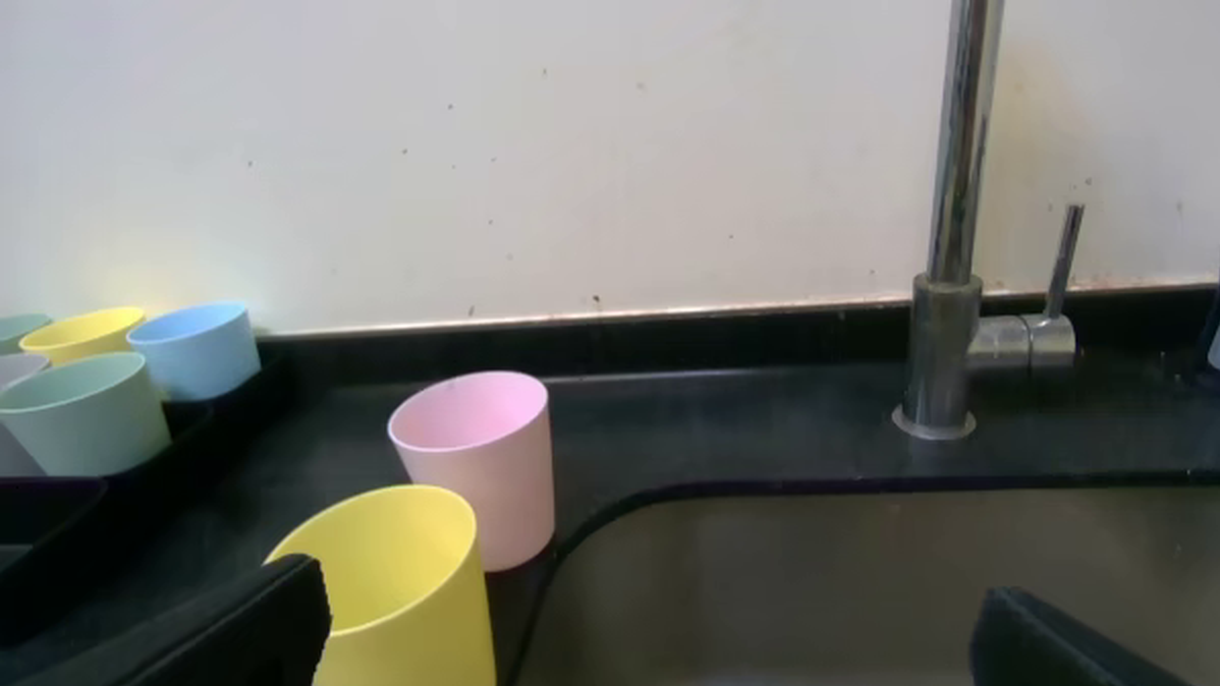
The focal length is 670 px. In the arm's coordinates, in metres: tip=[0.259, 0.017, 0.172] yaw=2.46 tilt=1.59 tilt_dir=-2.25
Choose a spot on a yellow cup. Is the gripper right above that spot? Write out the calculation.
Yellow cup: pixel (404, 670)
Spot straight below the gripper: below the image
Error right in the image ≈ -0.096 m
Error up in the image ≈ 0.077 m
Image right, in the arm's axes = (cos(yaw), sin(yaw)) = (cos(2.46), sin(2.46)) = (-0.777, 0.630)
Image up, in the arm's axes = (-sin(yaw), cos(yaw)) = (-0.630, -0.777)
Move = error right · image right + error up · image up = -0.096 · (-0.777, 0.630) + 0.077 · (-0.630, -0.777) = (0.026, -0.120) m
New position = tip + move = (0.259, 0.017) + (0.026, -0.120) = (0.285, -0.103) m
Length of the move = √(0.026² + (-0.120)²) = 0.123 m
Lined up (within 0.02 m)? 0.123 ≥ 0.02, so no
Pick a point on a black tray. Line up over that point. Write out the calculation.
Black tray: pixel (78, 522)
Spot straight below the gripper: below the image
Error right in the image ≈ -0.321 m
Error up in the image ≈ 0.196 m
Image right, in the arm's axes = (cos(yaw), sin(yaw)) = (cos(2.46), sin(2.46)) = (-0.777, 0.630)
Image up, in the arm's axes = (-sin(yaw), cos(yaw)) = (-0.630, -0.777)
Move = error right · image right + error up · image up = -0.321 · (-0.777, 0.630) + 0.196 · (-0.630, -0.777) = (0.126, -0.355) m
New position = tip + move = (0.259, 0.017) + (0.126, -0.355) = (0.385, -0.338) m
Length of the move = √(0.126² + (-0.355)²) = 0.377 m
Lined up to begin with (within 0.02 m)? 0.377 ≥ 0.02, so no
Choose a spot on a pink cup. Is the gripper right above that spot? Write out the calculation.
Pink cup: pixel (469, 426)
Spot straight below the gripper: below the image
Error right in the image ≈ -0.112 m
Error up in the image ≈ 0.222 m
Image right, in the arm's axes = (cos(yaw), sin(yaw)) = (cos(2.46), sin(2.46)) = (-0.777, 0.630)
Image up, in the arm's axes = (-sin(yaw), cos(yaw)) = (-0.630, -0.777)
Move = error right · image right + error up · image up = -0.112 · (-0.777, 0.630) + 0.222 · (-0.630, -0.777) = (-0.053, -0.243) m
New position = tip + move = (0.259, 0.017) + (-0.053, -0.243) = (0.206, -0.226) m
Length of the move = √((-0.053)² + (-0.243)²) = 0.249 m
Lined up (within 0.02 m)? 0.249 ≥ 0.02, so no
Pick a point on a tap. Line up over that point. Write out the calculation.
Tap: pixel (962, 343)
Spot straight below the gripper: below the image
Error right in the image ≈ 0.158 m
Error up in the image ≈ 0.272 m
Image right, in the arm's axes = (cos(yaw), sin(yaw)) = (cos(2.46), sin(2.46)) = (-0.777, 0.630)
Image up, in the arm's axes = (-sin(yaw), cos(yaw)) = (-0.630, -0.777)
Move = error right · image right + error up · image up = 0.158 · (-0.777, 0.630) + 0.272 · (-0.630, -0.777) = (-0.294, -0.112) m
New position = tip + move = (0.259, 0.017) + (-0.294, -0.112) = (-0.035, -0.095) m
Length of the move = √((-0.294)² + (-0.112)²) = 0.315 m
Lined up to begin with (within 0.02 m)? 0.315 ≥ 0.02, so no
